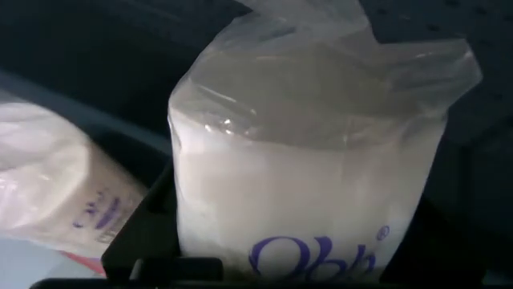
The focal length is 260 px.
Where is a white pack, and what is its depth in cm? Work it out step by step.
Position in the image: (55, 193)
Endpoints: (33, 241), (78, 129)
Size in the image = √((78 - 33)² + (241 - 129)²) = 121 px
Actual size ≈ 6.7 cm
Distance from the camera = focal length × actual size / size in the image = 260 × 6.7 / 121 = 14.4 cm
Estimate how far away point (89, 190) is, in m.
0.153
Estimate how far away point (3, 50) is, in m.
0.418
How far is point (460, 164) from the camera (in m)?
0.328
